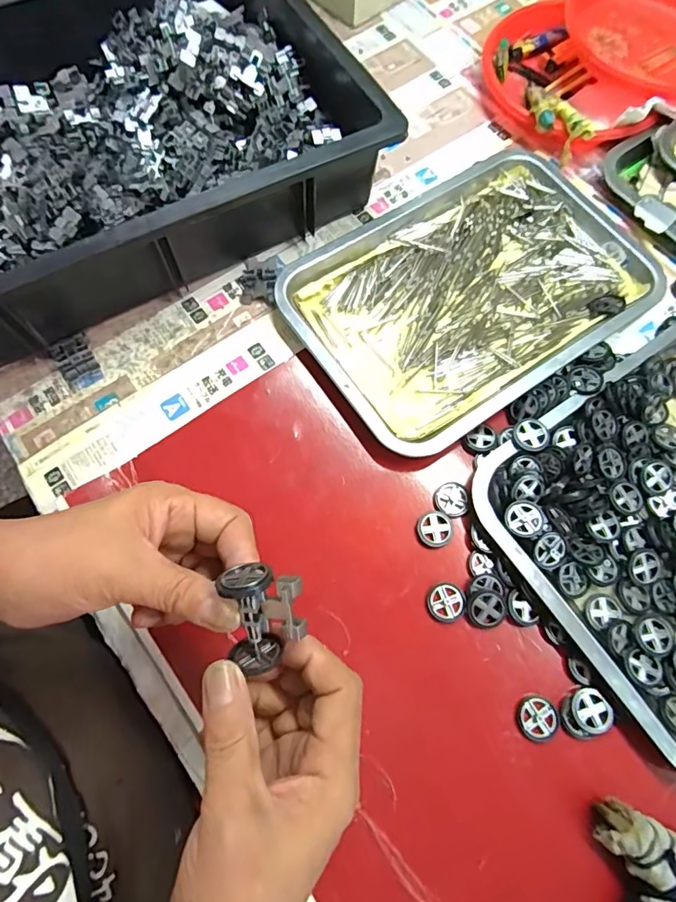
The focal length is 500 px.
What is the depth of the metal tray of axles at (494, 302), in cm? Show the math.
Opposite edges: (332, 383), (598, 203)
Actual size ≈ 28.6 cm
Size in pixels = √((598 − 332)² + (383 − 203)²) = 321 px
Depth = focal length × actual size ÷ size in pixels = 500 × 28.6 ÷ 321 = 44.5 cm
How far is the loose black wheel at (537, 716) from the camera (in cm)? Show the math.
Opposite edges: (537, 695), (537, 743)
Actual size ≈ 3.2 cm
Size in pixels = 743 − 695 = 48 px
Depth = focal length × actual size ÷ size in pixels = 500 × 3.2 ÷ 48 = 33.3 cm
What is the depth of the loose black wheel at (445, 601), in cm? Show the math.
Opposite edges: (445, 583), (445, 623)
Actual size ≈ 3.0 cm
Size in pixels = 623 − 583 = 40 px
Depth = focal length × actual size ÷ size in pixels = 500 × 3.0 ÷ 40 = 37.5 cm
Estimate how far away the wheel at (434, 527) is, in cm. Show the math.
Opposite edges: (434, 511), (434, 549)
Actual size ≈ 2.9 cm
Size in pixels = 549 − 511 = 38 px
Depth = focal length × actual size ÷ size in pixels = 500 × 2.9 ÷ 38 = 38.2 cm
